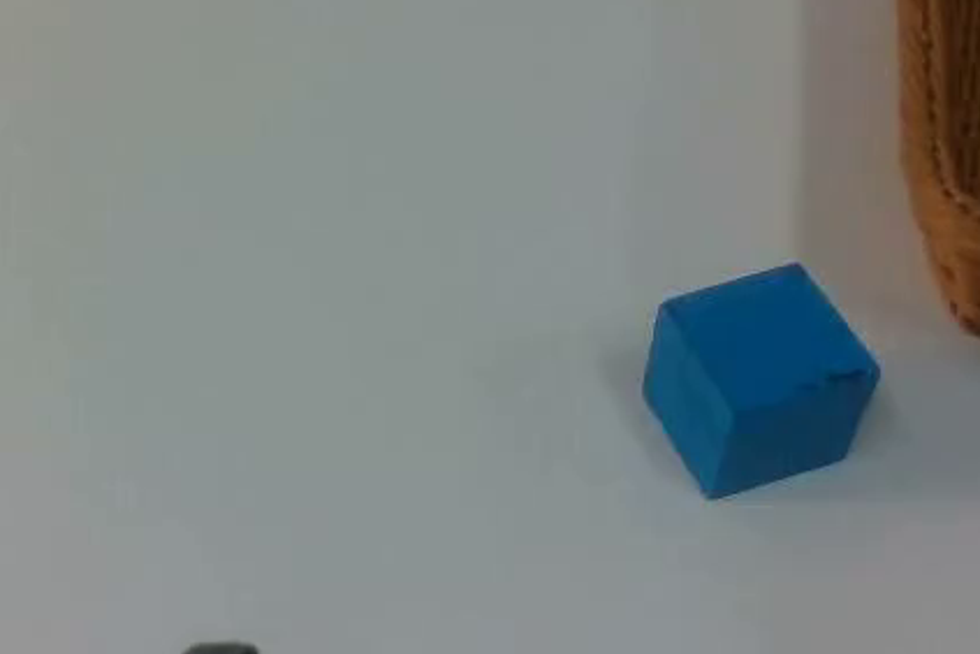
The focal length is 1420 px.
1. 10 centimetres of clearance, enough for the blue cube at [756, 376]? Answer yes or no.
Yes
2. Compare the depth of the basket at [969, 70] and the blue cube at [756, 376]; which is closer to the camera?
blue cube
